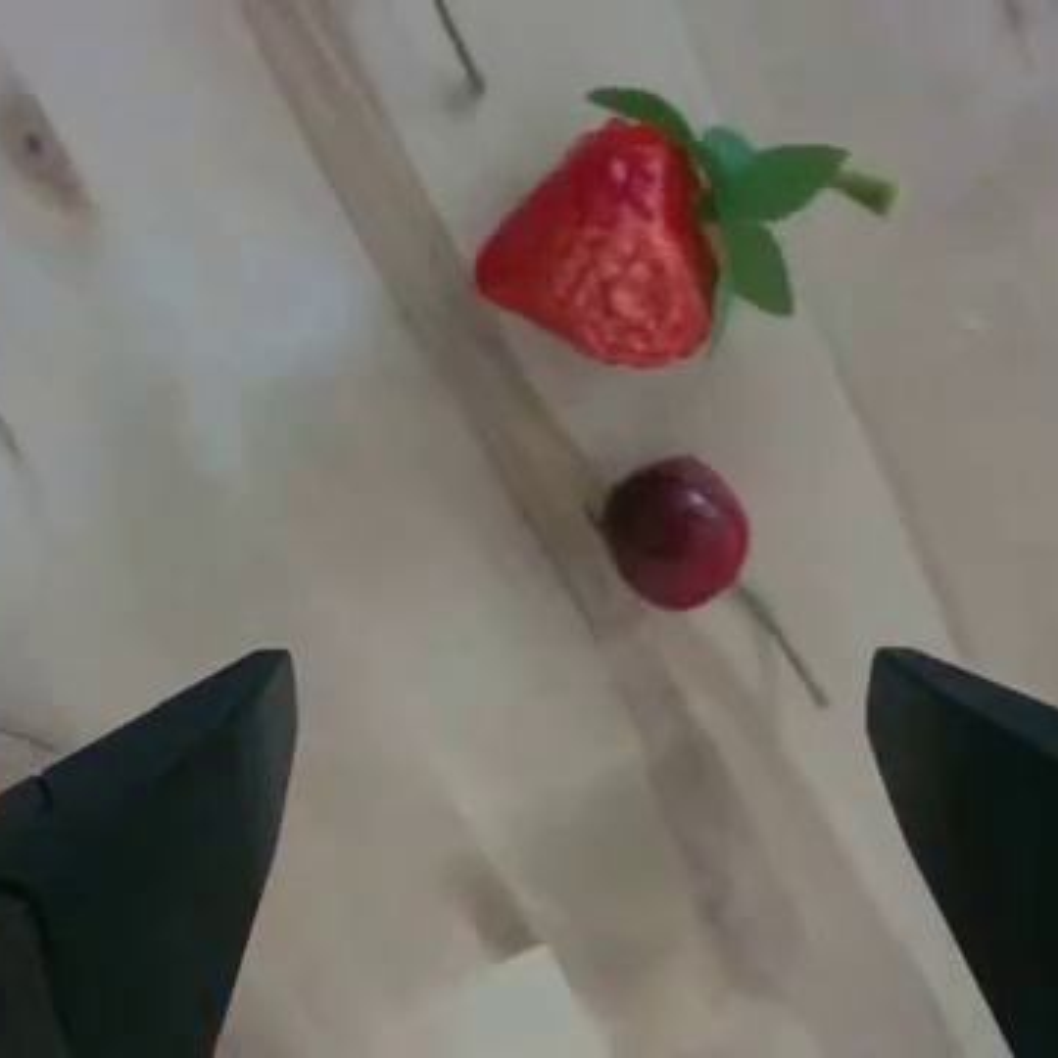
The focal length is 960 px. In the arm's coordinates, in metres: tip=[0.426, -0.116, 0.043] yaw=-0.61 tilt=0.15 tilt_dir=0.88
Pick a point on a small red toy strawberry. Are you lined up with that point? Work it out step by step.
Small red toy strawberry: pixel (618, 242)
Where the gripper would land: (580, 578)
Offset right in the image ~ 0.002 m
Offset up in the image ~ 0.051 m
Image right, in the arm's axes = (cos(yaw), sin(yaw)) = (cos(-0.61), sin(-0.61)) = (0.820, -0.573)
Image up, in the arm's axes = (-sin(yaw), cos(yaw)) = (0.573, 0.820)
Move = offset right * image right + offset up * image up = 0.002 * (0.820, -0.573) + 0.051 * (0.573, 0.820) = (0.031, 0.041) m
New position = tip + move = (0.426, -0.116) + (0.031, 0.041) = (0.457, -0.075) m
Distance to move = sqrt(0.031**2 + 0.041**2) = 0.051 m
Lined up (within 0.02 m)? 0.051 >= 0.02, so no
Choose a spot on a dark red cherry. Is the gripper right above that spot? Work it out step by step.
Dark red cherry: pixel (677, 530)
Where the gripper would land: (580, 578)
Offset right in the image ~ 0.012 m
Offset up in the image ~ 0.012 m
Image right, in the arm's axes = (cos(yaw), sin(yaw)) = (cos(-0.61), sin(-0.61)) = (0.820, -0.573)
Image up, in the arm's axes = (-sin(yaw), cos(yaw)) = (0.573, 0.820)
Move = offset right * image right + offset up * image up = 0.012 * (0.820, -0.573) + 0.012 * (0.573, 0.820) = (0.017, 0.003) m
New position = tip + move = (0.426, -0.116) + (0.017, 0.003) = (0.443, -0.113) m
Distance to move = sqrt(0.017**2 + 0.003**2) = 0.017 m
Lined up (within 0.02 m)? 0.017 < 0.02, so yes
